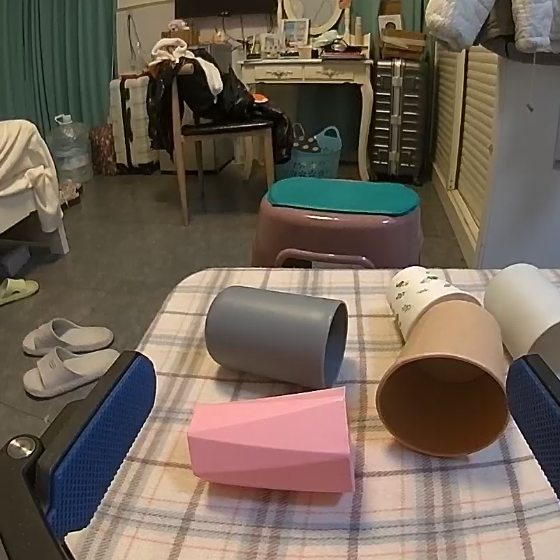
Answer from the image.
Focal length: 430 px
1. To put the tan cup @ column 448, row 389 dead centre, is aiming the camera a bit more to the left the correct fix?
no
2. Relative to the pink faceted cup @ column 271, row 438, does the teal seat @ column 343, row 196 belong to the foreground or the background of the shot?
the background
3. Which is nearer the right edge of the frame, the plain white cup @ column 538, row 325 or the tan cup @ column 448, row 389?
the plain white cup
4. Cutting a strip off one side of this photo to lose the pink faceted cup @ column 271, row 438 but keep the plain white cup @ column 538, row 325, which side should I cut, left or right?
left
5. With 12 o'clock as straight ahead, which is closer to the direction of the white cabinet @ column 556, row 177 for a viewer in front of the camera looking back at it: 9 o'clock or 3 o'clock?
9 o'clock
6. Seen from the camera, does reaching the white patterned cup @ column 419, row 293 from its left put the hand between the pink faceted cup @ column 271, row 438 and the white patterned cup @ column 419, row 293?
yes
